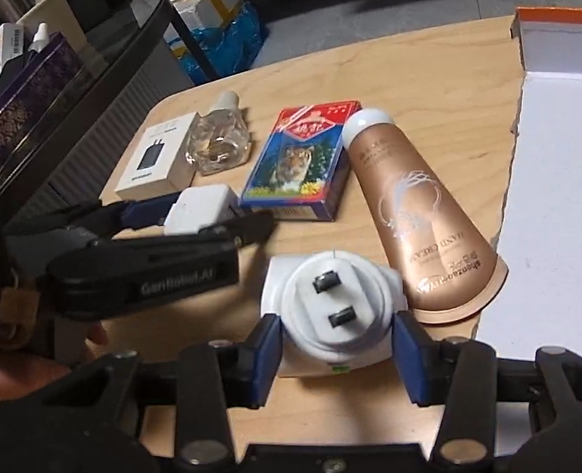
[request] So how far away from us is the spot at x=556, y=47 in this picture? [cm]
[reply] 22.8 centimeters
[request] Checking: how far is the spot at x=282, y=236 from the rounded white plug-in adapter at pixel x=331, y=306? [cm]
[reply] 13.7 centimeters
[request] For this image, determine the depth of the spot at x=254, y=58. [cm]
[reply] 130.9 centimeters
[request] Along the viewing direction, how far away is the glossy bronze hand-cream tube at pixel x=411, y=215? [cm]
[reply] 20.8 centimeters
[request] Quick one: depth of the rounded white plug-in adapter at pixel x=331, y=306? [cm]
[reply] 13.2 centimeters
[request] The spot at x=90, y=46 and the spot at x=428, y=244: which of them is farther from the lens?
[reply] the spot at x=90, y=46
